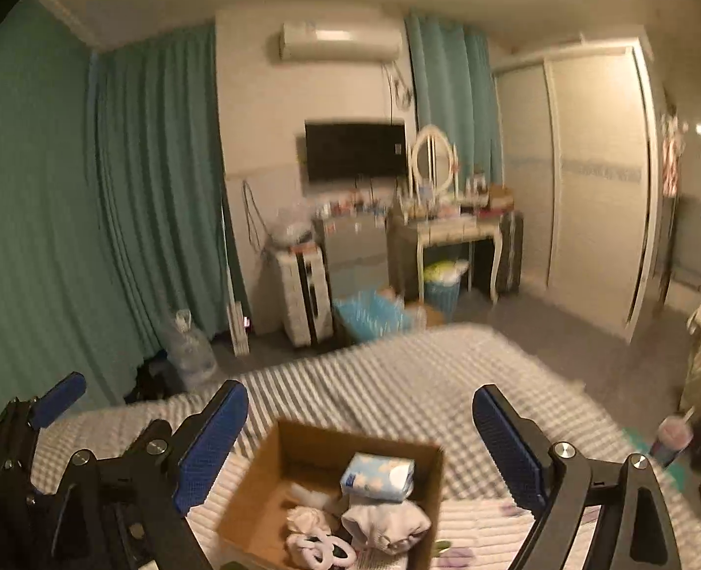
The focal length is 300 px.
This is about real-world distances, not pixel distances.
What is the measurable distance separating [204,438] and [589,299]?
2437mm

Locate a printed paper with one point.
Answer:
(378, 563)

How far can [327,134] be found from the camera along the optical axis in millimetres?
1831

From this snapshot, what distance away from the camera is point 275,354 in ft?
6.141

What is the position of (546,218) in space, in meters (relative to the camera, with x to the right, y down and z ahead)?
(1.546, -0.545, 2.005)

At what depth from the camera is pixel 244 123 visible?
170.9 cm

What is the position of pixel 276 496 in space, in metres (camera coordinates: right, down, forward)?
(-0.108, 0.296, 0.344)

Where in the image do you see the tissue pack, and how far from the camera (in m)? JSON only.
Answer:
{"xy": [378, 478], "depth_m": 0.281}

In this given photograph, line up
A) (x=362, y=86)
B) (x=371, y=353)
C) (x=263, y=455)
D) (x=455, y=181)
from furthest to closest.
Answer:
(x=455, y=181), (x=362, y=86), (x=371, y=353), (x=263, y=455)

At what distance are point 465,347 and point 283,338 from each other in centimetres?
161.4

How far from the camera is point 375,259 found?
187.7 cm

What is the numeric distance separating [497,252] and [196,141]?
89.91 inches

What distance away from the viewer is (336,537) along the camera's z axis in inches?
9.83

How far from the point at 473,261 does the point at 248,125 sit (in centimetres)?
200.9

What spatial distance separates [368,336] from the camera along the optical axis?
1.480 metres

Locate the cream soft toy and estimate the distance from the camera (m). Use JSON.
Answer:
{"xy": [303, 519], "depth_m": 0.286}

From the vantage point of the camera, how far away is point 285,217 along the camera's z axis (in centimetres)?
183.6

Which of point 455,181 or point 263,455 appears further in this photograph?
point 455,181

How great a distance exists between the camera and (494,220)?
2.009 m

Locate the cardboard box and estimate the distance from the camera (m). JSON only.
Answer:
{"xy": [264, 487], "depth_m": 0.322}

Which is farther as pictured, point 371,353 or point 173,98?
point 173,98
